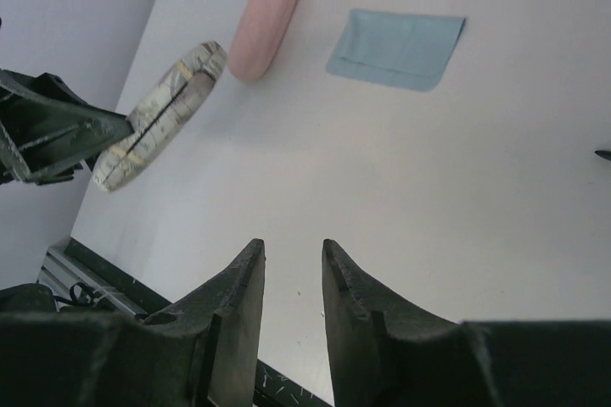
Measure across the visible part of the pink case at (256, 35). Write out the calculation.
Actual size ~ 6.0 cm
Opposite edges: (237, 28), (279, 44)
Size in pixels = sqrt((279 - 237)**2 + (44 - 28)**2) = 45 px
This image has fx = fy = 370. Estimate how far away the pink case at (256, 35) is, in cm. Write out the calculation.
Depth = focal length * actual size / size in pixels = 370 * 6.0 / 45 = 49.3 cm
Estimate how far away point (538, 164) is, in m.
0.268
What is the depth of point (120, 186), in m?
0.302
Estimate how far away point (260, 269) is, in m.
0.118
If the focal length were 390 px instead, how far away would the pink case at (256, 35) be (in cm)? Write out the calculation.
Depth = focal length * actual size / size in pixels = 390 * 6.0 / 45 = 52.0 cm
